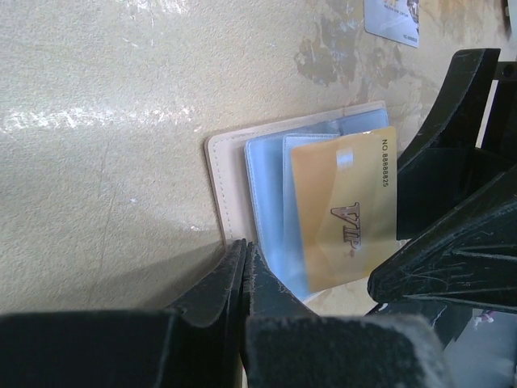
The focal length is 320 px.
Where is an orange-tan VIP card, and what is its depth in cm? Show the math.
Location: (345, 175)
Edges: (299, 216), (396, 203)
Size in pixels = √((396 − 299)² + (216 − 203)²) = 98 px
Actual size ≈ 5.1 cm
Distance from the camera = focal length × actual size / size in pixels = 320 × 5.1 / 98 = 16.7 cm
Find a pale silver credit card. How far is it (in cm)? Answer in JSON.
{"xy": [392, 19], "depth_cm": 23.5}
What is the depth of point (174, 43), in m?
0.126
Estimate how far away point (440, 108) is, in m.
0.165
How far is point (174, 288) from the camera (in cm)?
13.3
